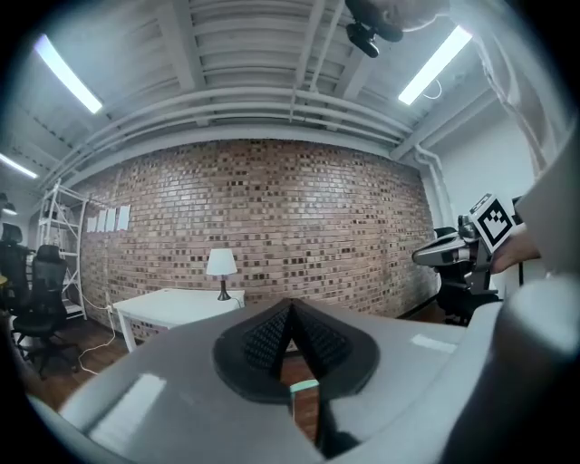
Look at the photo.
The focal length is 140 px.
Camera-to-point at x=323, y=266 range in metres? -> 1.28
Can you measure the point at x=232, y=236 to the point at x=397, y=297 in metres? -> 2.07
I need to know which is nearer the camera, the point at x=168, y=252 or the point at x=397, y=297. -> point at x=168, y=252
What depth does the camera see the point at x=351, y=167 at in metres? -> 1.56
If I'm looking through this camera, how far away is the point at x=232, y=236 in metres? -> 1.19
Compute the depth of the point at x=279, y=183 in camera coordinates. Answer in metres. -> 1.35
Need depth of the point at x=366, y=283 from the camera. Answer in metres. -> 1.33
